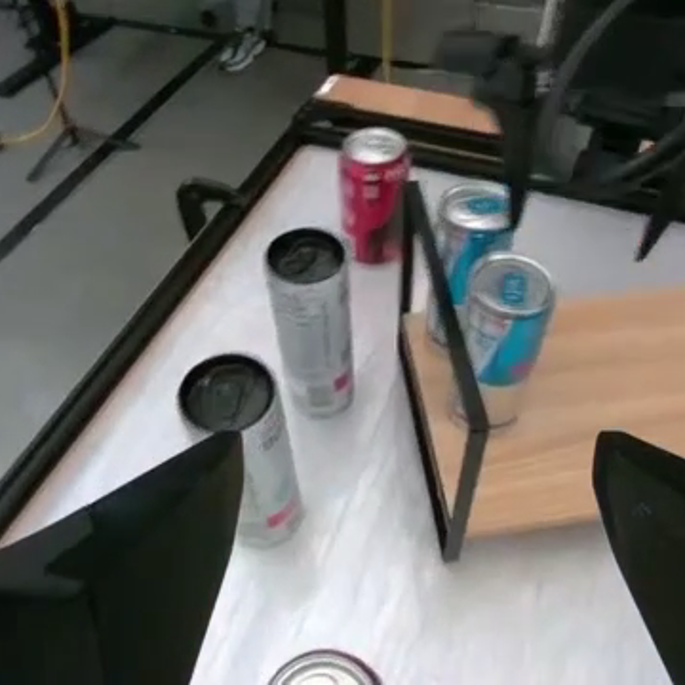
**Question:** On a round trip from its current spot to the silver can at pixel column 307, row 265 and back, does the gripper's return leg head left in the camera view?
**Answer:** No.

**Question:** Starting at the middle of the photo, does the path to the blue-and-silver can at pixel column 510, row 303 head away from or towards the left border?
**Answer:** Away from.

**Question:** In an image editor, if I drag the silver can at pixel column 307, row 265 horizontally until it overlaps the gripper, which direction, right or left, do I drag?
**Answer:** Right.

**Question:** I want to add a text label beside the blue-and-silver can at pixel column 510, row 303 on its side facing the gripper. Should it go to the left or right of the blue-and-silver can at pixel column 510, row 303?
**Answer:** Left.

